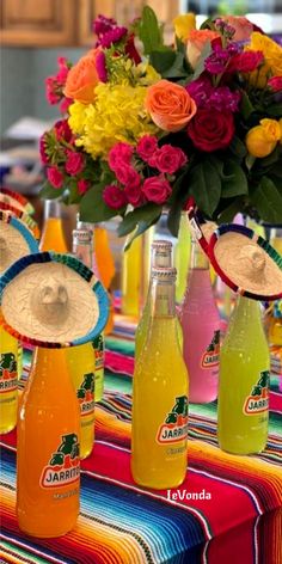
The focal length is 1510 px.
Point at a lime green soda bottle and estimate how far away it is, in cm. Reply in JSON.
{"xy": [244, 382], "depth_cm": 174.6}
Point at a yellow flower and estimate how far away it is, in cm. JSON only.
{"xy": [114, 118], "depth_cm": 192.2}
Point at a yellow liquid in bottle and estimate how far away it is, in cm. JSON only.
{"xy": [160, 410], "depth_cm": 164.5}
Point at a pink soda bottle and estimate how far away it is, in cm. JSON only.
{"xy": [201, 330], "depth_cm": 191.3}
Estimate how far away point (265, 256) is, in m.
1.710
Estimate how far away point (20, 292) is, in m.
1.509
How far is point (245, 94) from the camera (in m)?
1.922
